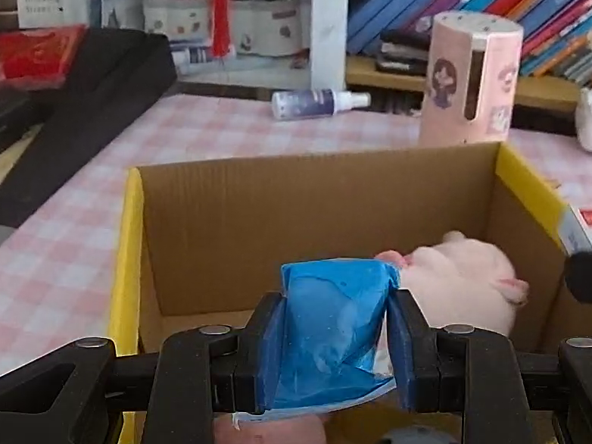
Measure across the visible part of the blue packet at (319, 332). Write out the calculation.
Actual size ≈ 3.7 cm
Opposite edges: (313, 261), (327, 412)
Size in pixels = √((327 - 313)² + (412 - 261)²) = 152 px
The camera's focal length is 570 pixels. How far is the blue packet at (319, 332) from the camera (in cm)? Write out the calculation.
Depth = focal length · actual size / size in pixels = 570 · 3.7 / 152 = 13.9 cm
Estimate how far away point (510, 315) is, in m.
0.27
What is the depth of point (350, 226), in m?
0.36
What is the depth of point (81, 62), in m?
0.65
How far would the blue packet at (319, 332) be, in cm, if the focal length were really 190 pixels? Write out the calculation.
Depth = focal length · actual size / size in pixels = 190 · 3.7 / 152 = 4.6 cm
